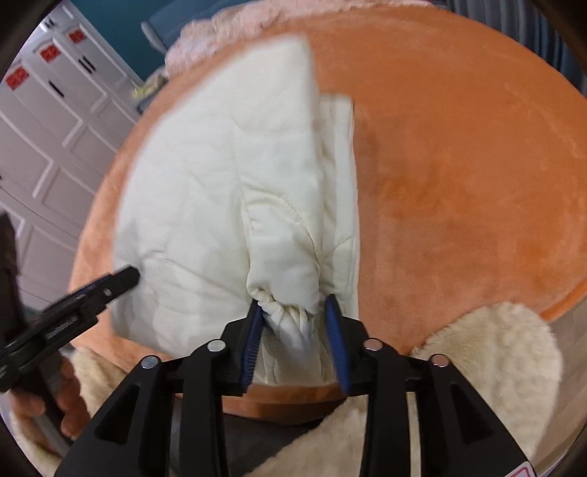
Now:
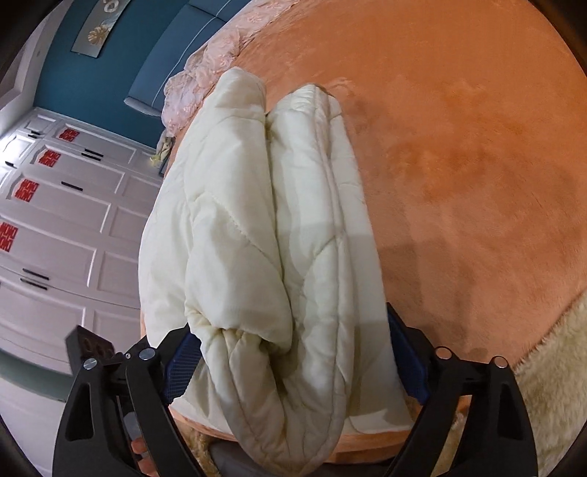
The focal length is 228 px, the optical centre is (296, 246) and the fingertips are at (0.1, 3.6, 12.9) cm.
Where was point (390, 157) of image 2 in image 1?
[378, 180]
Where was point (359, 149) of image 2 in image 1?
[359, 166]
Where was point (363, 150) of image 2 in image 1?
[360, 168]
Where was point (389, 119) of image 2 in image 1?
[387, 155]
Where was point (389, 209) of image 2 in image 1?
[367, 213]
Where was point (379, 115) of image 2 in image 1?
[380, 149]
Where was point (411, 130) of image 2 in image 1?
[399, 169]
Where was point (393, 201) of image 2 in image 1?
[372, 209]
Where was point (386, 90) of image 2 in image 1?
[392, 133]
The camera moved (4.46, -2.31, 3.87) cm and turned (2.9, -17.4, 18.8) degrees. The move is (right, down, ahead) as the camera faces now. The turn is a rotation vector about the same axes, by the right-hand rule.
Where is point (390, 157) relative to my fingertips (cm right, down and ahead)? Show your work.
Match in image 1: (378, 180)
Lens distortion: too large to triangulate
Depth by eye ≈ 11.8 cm
Right of the camera ≈ 5.5 cm
Down from the camera ≈ -5.2 cm
From the fingertips = (right, down, depth) - fingertips = (5.5, -5.2, 11.8) - (0.1, 3.6, 12.9) = (5.4, -8.8, -1.1) cm
Between the fingers? no
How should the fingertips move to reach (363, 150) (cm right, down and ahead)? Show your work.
Match in image 1: (360, 168)
Lens distortion: small
With the camera's turn undone = (360, 168) rotated by (-2.9, 17.4, -18.8) degrees = (409, 142)
Disparity in x = 409 - 363 = 46 px
Pixels from centre = 409 - 296 = 113 px
Depth = (focal length × move right - pixels from centre × move ahead) / disparity = (228 × 4.46 - 113 × 3.87) / 46 = (1016.88 - 437.31) / 46 = 579.57 / 46 = 12.6 cm
Right of the camera ≈ 4.2 cm
Down from the camera ≈ -5.9 cm
From the fingertips = (right, down, depth) - fingertips = (4.2, -5.9, 12.6) - (0.1, 3.6, 12.9) = (4.1, -9.5, -0.3) cm
Between the fingers? no
